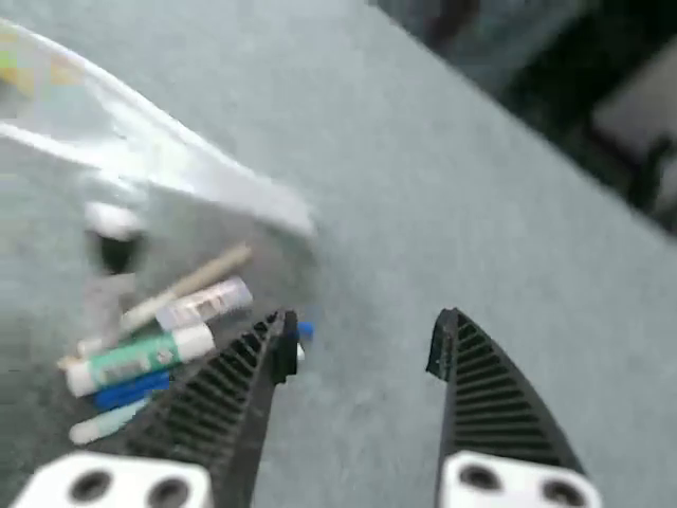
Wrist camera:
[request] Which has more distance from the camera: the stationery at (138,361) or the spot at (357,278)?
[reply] the spot at (357,278)
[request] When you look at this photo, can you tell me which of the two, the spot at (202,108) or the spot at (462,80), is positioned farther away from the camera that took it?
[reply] the spot at (462,80)
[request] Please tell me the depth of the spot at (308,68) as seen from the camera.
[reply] about 45.6 cm
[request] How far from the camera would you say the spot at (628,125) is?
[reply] about 138.1 cm
